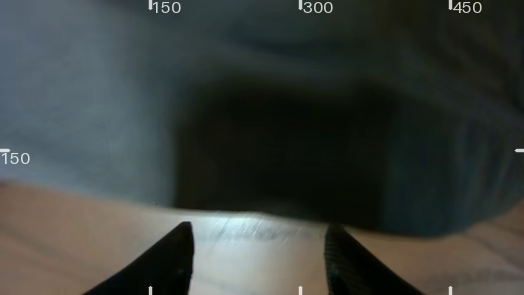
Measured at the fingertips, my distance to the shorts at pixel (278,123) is 48 mm.
